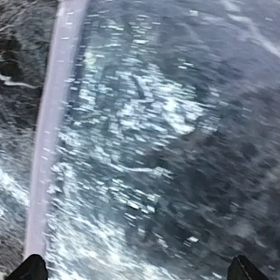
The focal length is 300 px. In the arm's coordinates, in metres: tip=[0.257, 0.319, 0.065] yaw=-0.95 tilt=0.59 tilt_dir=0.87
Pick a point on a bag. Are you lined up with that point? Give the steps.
Bag: at (215, 138)
Spot straight below the gripper: (154, 235)
Offset right in the image ≈ 0.030 m
Offset up in the image ≈ 0.050 m
Image right, in the arm's axes = (cos(yaw), sin(yaw)) = (cos(-0.95), sin(-0.95)) = (0.582, -0.813)
Image up, in the arm's axes = (-sin(yaw), cos(yaw)) = (0.813, 0.582)
Move = offset right * image right + offset up * image up = 0.030 * (0.582, -0.813) + 0.050 * (0.813, 0.582) = (0.058, 0.005) m
New position = tip + move = (0.257, 0.319) + (0.058, 0.005) = (0.315, 0.324) m
Distance to move = sqrt(0.058^2 + 0.005^2) = 0.058 m
Lined up (within 0.02 m)? 0.058 >= 0.02, so no
